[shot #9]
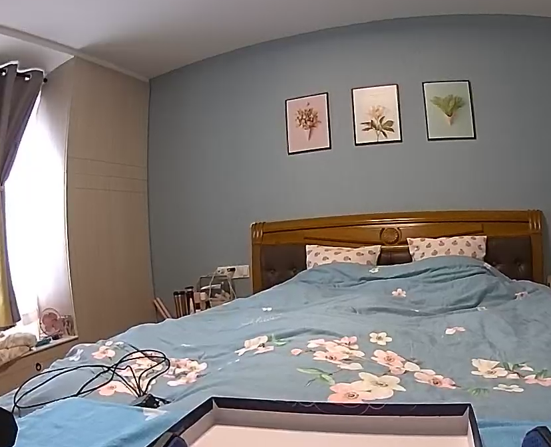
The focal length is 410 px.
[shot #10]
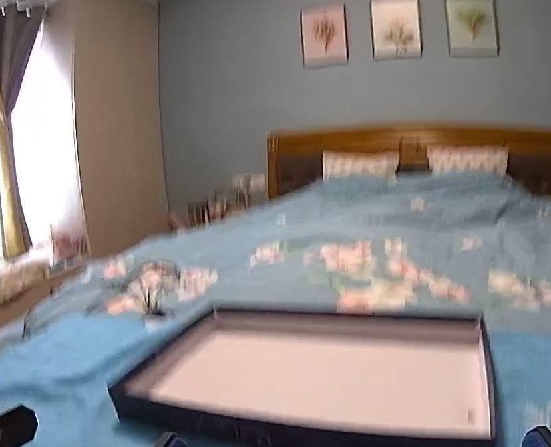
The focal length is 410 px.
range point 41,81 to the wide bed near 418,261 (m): 2.8
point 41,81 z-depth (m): 2.4
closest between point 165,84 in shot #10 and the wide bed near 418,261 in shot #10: wide bed near 418,261 in shot #10
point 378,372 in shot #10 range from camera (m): 0.3
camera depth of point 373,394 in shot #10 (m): 0.3
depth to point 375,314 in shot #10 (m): 0.4
